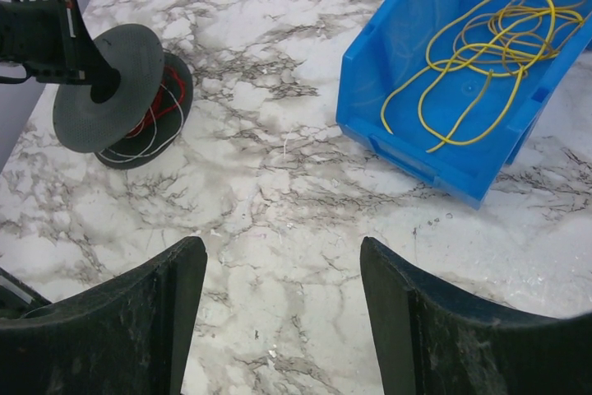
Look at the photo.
If you stood in front of the camera looking at it, would the spool be on your right?
1. yes
2. no
Answer: 1.
If the image is split into two equal columns numbered 0 and 1 from the left, which holds the spool, column 1 or column 0?
1. column 0
2. column 1
Answer: 1.
